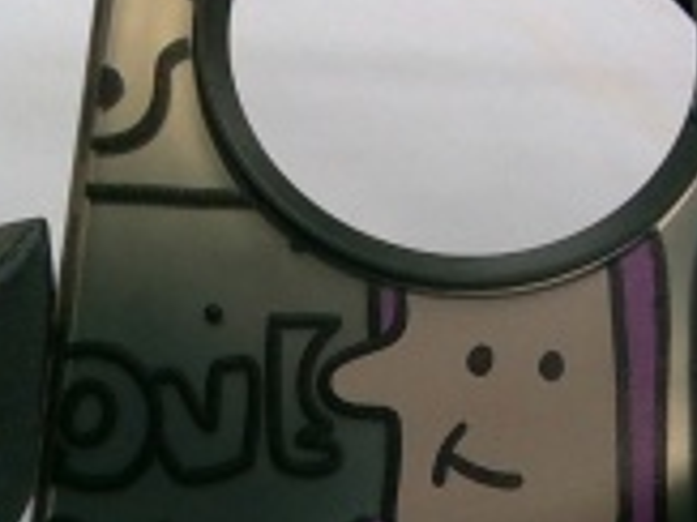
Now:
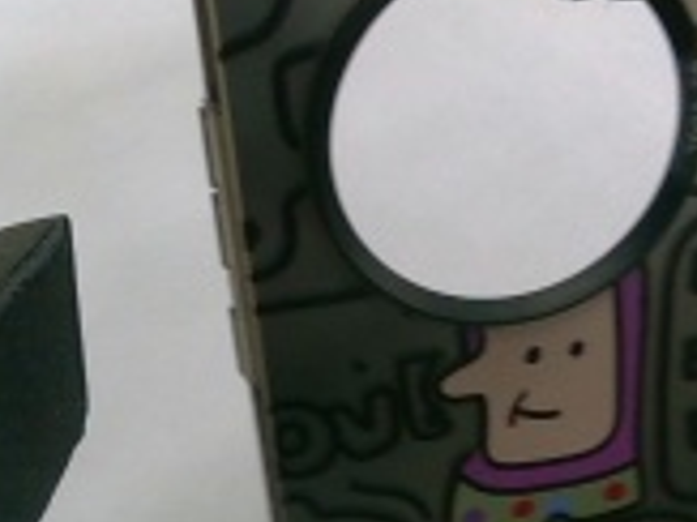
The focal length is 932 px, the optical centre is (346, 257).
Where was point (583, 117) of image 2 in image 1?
out of view
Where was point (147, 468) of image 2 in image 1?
out of view
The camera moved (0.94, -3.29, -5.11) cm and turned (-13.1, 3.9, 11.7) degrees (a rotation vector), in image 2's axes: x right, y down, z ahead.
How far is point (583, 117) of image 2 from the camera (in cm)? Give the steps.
Match in image 1: out of view, so can't triangulate
Estimated depth ≈ 36.1 cm
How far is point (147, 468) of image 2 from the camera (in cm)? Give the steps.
Match in image 1: out of view, so can't triangulate
Estimated depth ≈ 21.8 cm
